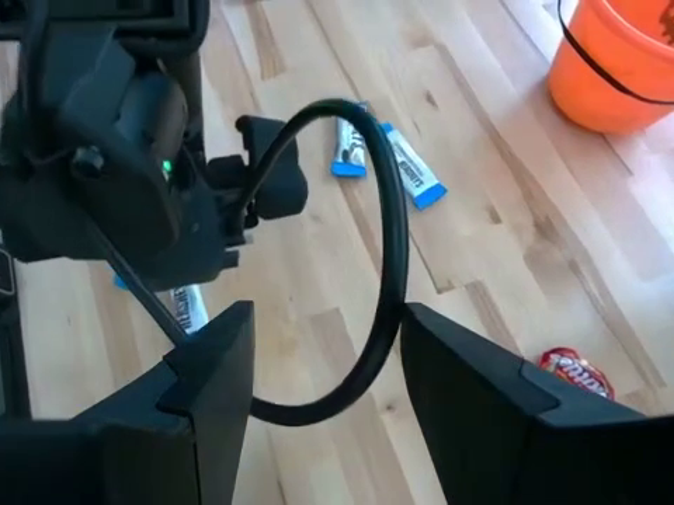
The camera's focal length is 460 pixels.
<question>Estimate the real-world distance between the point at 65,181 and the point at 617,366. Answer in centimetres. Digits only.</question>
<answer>43.1</answer>
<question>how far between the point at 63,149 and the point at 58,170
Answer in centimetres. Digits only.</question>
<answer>1.0</answer>
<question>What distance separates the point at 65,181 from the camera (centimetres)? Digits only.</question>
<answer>15.4</answer>
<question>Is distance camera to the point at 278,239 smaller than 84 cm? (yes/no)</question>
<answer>Yes</answer>
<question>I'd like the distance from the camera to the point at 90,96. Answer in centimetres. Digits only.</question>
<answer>14.4</answer>
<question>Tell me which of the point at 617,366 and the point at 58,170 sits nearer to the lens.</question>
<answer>point at 58,170</answer>
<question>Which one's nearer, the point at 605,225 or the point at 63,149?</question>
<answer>point at 63,149</answer>
